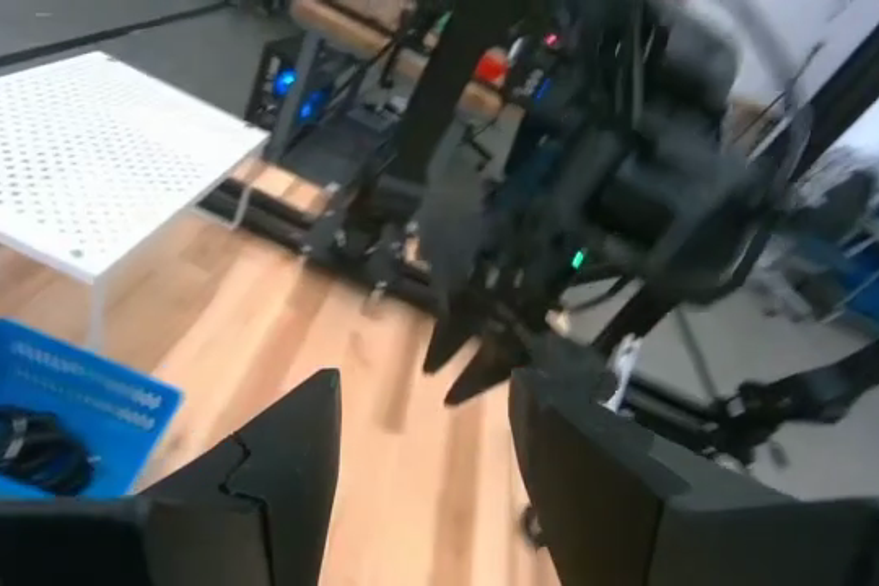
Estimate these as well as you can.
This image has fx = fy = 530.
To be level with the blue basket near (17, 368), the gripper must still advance 27.3cm.
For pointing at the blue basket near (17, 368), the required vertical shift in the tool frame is down.
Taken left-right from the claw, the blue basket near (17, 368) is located 30.3cm to the left.
